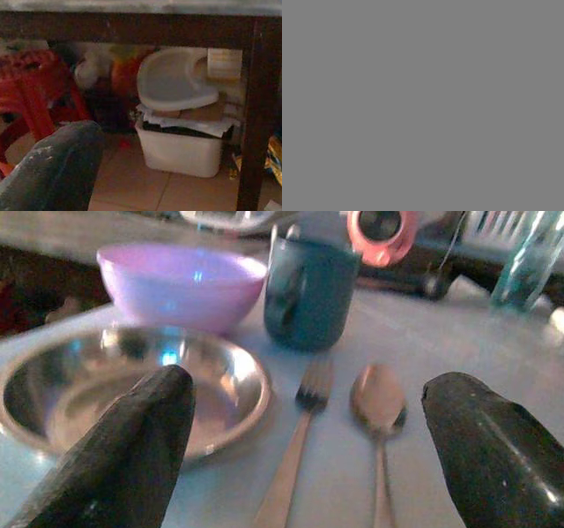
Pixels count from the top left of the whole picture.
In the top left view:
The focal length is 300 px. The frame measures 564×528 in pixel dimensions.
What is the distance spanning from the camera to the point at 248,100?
2.069 feet

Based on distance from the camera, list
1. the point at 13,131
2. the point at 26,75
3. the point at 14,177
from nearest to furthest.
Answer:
1. the point at 14,177
2. the point at 26,75
3. the point at 13,131

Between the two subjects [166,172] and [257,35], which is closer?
[257,35]

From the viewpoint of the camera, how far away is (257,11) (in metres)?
0.522

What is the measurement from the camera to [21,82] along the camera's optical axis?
0.940 m

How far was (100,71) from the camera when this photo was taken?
52.07 inches

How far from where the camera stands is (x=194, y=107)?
1013 millimetres

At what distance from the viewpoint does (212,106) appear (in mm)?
1011

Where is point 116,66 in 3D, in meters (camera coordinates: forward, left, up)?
(1.269, 0.097, 0.158)

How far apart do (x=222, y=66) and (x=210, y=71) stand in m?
0.051

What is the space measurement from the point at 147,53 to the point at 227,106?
1.477ft

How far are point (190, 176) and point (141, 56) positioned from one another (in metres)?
0.526

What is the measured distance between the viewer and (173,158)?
3.478 ft

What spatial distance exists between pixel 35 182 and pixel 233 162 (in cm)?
111.0

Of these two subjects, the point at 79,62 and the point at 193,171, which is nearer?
the point at 193,171

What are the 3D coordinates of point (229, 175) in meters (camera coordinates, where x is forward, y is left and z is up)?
(1.060, -0.318, -0.251)

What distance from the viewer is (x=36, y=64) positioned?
3.335 feet
